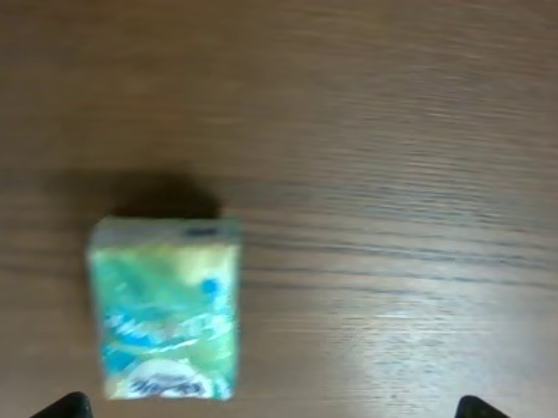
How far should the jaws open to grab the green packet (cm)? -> 5.0 centimetres
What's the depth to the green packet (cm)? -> 15.5 centimetres
